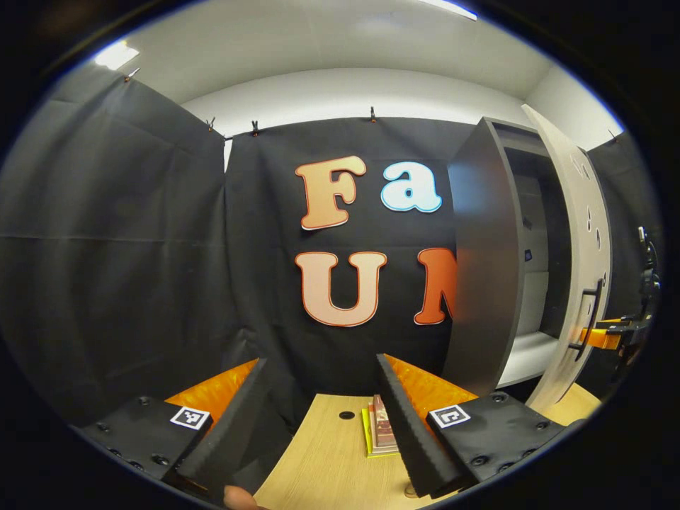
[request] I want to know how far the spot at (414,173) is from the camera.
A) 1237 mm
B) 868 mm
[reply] B
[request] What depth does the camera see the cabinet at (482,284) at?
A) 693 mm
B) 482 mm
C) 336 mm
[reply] B
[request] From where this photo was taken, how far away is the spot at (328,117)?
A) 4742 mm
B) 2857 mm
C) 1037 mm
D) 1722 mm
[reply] C
